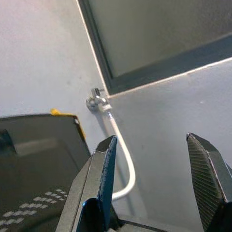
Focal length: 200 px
the tap at [97, 102]–the point at [143, 121] distance: 18.8 cm.
the point at [176, 82] ↔ the point at [78, 75] distance: 36.3 cm.
distance camera to the point at [81, 220]: 6.7 cm.
